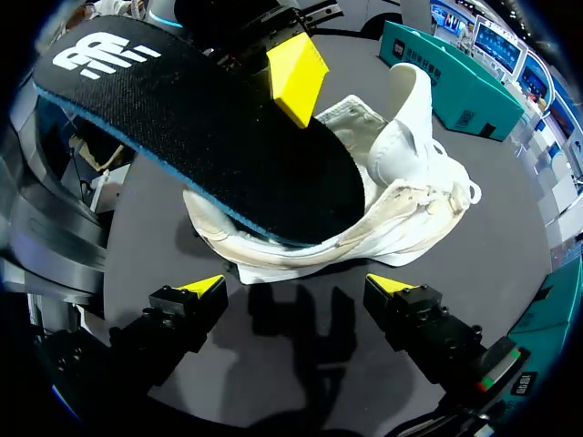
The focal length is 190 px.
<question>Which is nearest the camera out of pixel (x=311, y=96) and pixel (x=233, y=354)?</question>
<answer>pixel (x=311, y=96)</answer>
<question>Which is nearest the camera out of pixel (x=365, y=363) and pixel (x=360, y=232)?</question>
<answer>pixel (x=360, y=232)</answer>
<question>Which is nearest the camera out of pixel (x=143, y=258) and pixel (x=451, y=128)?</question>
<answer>pixel (x=143, y=258)</answer>
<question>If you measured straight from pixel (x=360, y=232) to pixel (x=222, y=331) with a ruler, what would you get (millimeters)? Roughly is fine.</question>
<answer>~161 mm</answer>
